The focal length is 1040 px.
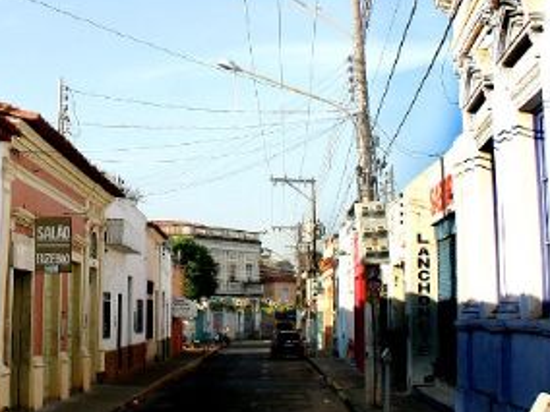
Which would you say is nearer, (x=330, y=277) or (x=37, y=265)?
(x=37, y=265)

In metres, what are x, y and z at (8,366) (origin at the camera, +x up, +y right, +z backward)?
(-2.74, -4.52, -17.32)

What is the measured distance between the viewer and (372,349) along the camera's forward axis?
20535 mm

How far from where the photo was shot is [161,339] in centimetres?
4362

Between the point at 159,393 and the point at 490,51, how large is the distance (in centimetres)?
1469

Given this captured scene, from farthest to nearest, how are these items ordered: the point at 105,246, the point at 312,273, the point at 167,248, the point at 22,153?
the point at 312,273, the point at 167,248, the point at 105,246, the point at 22,153

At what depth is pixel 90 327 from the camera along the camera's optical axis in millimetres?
25156

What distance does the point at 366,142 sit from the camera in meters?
21.1

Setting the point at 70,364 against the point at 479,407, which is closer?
the point at 479,407

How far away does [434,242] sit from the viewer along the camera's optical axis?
72.2 ft

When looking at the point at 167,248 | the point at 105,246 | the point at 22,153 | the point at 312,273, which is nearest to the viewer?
the point at 22,153

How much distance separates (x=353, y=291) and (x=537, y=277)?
88.5ft

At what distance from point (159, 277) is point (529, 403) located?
104 ft

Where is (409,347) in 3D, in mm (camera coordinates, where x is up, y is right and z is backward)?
(-3223, 3038, -24249)

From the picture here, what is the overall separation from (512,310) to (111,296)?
17.6 m

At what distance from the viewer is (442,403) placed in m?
18.9

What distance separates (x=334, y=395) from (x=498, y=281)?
37.6 feet

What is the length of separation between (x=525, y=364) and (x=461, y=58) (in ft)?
17.7

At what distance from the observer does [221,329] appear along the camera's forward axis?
7952 centimetres

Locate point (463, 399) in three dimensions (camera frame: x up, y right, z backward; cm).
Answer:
(-282, 272, -1558)

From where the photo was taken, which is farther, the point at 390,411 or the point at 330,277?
the point at 330,277

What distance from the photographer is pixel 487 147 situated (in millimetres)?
14885

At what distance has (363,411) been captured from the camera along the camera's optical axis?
19.6m
